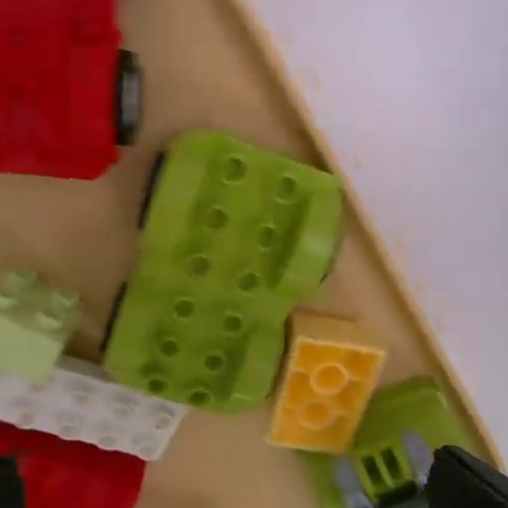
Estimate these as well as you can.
**If the green car and the yellow brick seen at x=325, y=384 were accidentally swapped, on which side of the yellow brick seen at x=325, y=384 would the green car then be, right or left? Answer in JSON.**
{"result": "right"}

**Moving the green car only sideways to close the gap with the yellow brick seen at x=325, y=384, does it go right or left? Answer in JSON.**
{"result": "right"}

